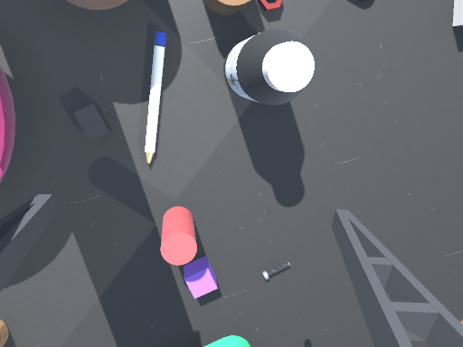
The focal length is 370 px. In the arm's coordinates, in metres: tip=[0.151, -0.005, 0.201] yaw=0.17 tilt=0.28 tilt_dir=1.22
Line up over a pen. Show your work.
Pen: pixel (155, 94)
Going straight down, the gripper lands at: (182, 128)
Offset right in the image ≈ -0.025 m
Offset up in the image ≈ 0.031 m
Image right, in the arm's axes = (cos(yaw), sin(yaw)) = (cos(0.17), sin(0.17)) = (0.986, 0.169)
Image up, in the arm's axes = (-sin(yaw), cos(yaw)) = (-0.169, 0.986)
Move = offset right × image right + offset up × image up = -0.025 × (0.986, 0.169) + 0.031 × (-0.169, 0.986) = (-0.030, 0.026) m
Target = tip + move = (0.151, -0.005) + (-0.030, 0.026) = (0.121, 0.021) m
Length of the move = √((-0.030)² + 0.026²) = 0.040 m
Lined up before the move (within 0.02 m)? 0.040 ≥ 0.02, so no
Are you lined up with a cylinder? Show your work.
Cylinder: pixel (178, 236)
Going straight down, the gripper lands at: (182, 128)
Offset right in the image ≈ -0.003 m
Offset up in the image ≈ -0.081 m
Image right, in the arm's axes = (cos(yaw), sin(yaw)) = (cos(0.17), sin(0.17)) = (0.986, 0.169)
Image up, in the arm's axes = (-sin(yaw), cos(yaw)) = (-0.169, 0.986)
Move = offset right × image right + offset up × image up = -0.003 × (0.986, 0.169) + (-0.081) × (-0.169, 0.986) = (0.011, -0.080) m
Target = tip + move = (0.151, -0.005) + (0.011, -0.080) = (0.162, -0.085) m
Length of the move = √(0.011² + (-0.080)²) = 0.081 m
Lined up (within 0.02 m)? 0.081 ≥ 0.02, so no
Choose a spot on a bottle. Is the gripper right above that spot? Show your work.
Bottle: pixel (269, 67)
Going straight down, the gripper lands at: (182, 128)
Offset right in the image ≈ 0.048 m
Offset up in the image ≈ 0.057 m
Image right, in the arm's axes = (cos(yaw), sin(yaw)) = (cos(0.17), sin(0.17)) = (0.986, 0.169)
Image up, in the arm's axes = (-sin(yaw), cos(yaw)) = (-0.169, 0.986)
Move = offset right × image right + offset up × image up = 0.048 × (0.986, 0.169) + 0.057 × (-0.169, 0.986) = (0.038, 0.064) m
Target = tip + move = (0.151, -0.005) + (0.038, 0.064) = (0.189, 0.059) m
Length of the move = √(0.038² + 0.064²) = 0.074 m
Lined up (within 0.02 m)? 0.074 ≥ 0.02, so no
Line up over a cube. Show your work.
Cube: pixel (200, 277)
Going straight down, the gripper lands at: (182, 128)
Offset right in the image ≈ 0.021 m
Offset up in the image ≈ -0.143 m
Image right, in the arm's axes = (cos(yaw), sin(yaw)) = (cos(0.17), sin(0.17)) = (0.986, 0.169)
Image up, in the arm's axes = (-sin(yaw), cos(yaw)) = (-0.169, 0.986)
Move = offset right × image right + offset up × image up = 0.021 × (0.986, 0.169) + (-0.143) × (-0.169, 0.986) = (0.045, -0.137) m
Target = tip + move = (0.151, -0.005) + (0.045, -0.137) = (0.196, -0.142) m
Length of the move = √(0.045² + (-0.137)²) = 0.144 m
Lined up before the move (within 0.02 m)? 0.144 ≥ 0.02, so no
